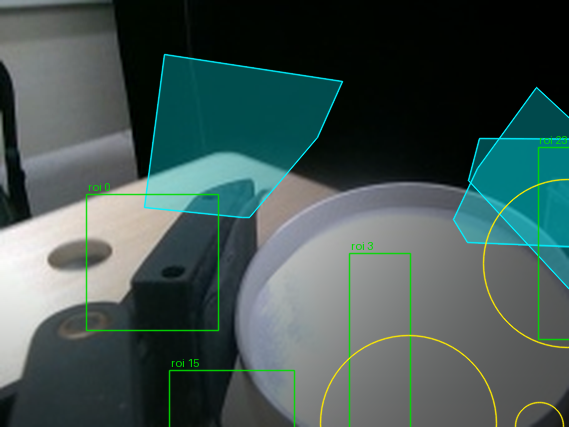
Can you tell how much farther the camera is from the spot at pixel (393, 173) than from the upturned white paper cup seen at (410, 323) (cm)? 114 cm
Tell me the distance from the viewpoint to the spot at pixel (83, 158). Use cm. 174 cm
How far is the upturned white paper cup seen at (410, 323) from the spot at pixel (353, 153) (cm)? 122 cm
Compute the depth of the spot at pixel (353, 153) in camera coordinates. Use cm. 128 cm
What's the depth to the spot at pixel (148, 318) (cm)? 7 cm
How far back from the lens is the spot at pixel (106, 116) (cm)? 176 cm
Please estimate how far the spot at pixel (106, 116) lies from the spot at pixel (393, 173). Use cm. 99 cm
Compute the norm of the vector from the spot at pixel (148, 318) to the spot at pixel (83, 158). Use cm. 178 cm
